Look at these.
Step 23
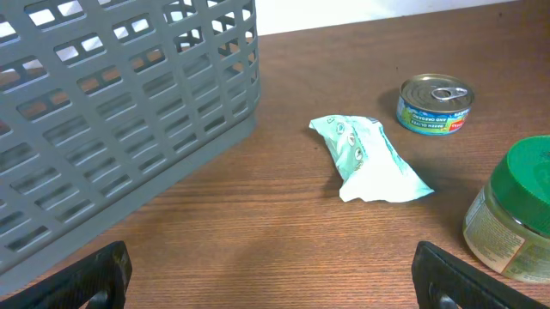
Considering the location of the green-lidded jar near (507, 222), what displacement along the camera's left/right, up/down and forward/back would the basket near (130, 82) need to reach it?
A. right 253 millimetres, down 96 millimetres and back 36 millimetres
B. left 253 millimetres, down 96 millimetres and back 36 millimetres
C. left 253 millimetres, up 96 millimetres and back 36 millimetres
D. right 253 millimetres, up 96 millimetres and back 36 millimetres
A
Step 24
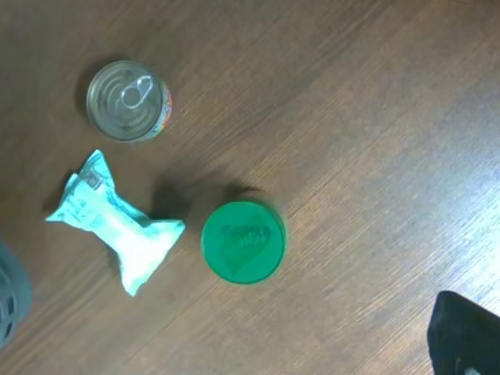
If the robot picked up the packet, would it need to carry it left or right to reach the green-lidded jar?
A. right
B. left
A
